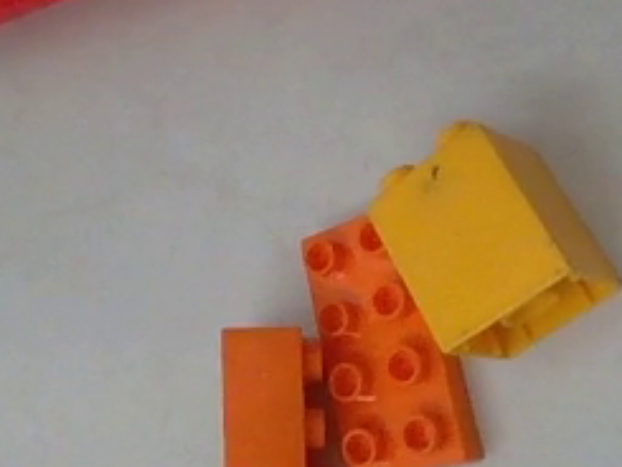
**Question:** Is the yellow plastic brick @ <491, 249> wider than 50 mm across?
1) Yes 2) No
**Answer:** 2

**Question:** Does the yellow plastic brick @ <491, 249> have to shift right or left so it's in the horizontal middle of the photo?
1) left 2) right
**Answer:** 1

